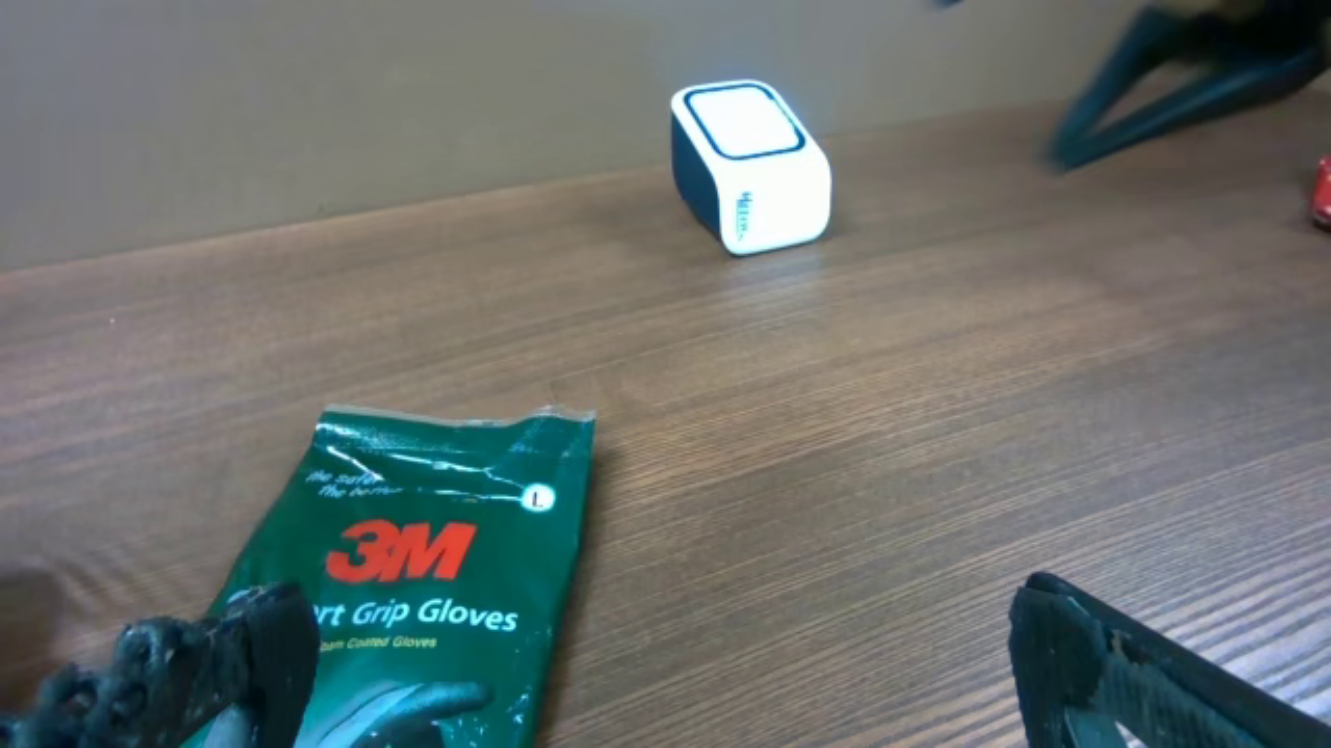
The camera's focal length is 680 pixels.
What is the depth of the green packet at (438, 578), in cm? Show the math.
Actual span ≈ 13.7 cm
Endpoints: (230, 576), (569, 580)
Span in pixels = sqrt((569 - 230)^2 + (580 - 576)^2) = 339 px
Distance from the camera = focal length * actual span / span in pixels = 680 * 13.7 / 339 = 27.5 cm
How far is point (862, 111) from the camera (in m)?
0.678
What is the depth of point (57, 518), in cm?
30.7
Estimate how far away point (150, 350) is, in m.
0.409
